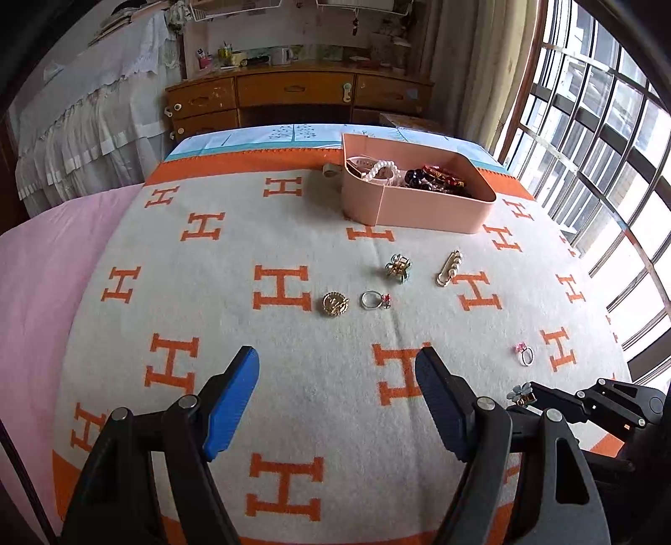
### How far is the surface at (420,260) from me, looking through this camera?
9.1 inches.

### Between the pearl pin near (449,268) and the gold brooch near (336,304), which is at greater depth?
The pearl pin.

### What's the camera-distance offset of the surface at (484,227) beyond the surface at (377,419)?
5.0 inches.

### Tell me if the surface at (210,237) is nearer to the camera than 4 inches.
Nope.

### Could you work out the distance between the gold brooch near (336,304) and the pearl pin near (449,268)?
4.6 inches.

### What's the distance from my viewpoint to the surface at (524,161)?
27.1 inches.

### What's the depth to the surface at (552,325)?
7.6 inches.

